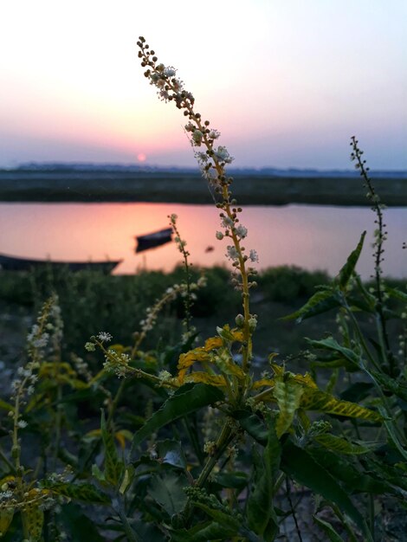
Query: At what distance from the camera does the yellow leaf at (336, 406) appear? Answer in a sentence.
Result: The camera sees the yellow leaf at (336, 406) at a depth of 827 mm.
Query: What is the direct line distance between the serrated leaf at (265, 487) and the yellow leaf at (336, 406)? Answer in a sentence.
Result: From the serrated leaf at (265, 487) to the yellow leaf at (336, 406) it is 100 mm.
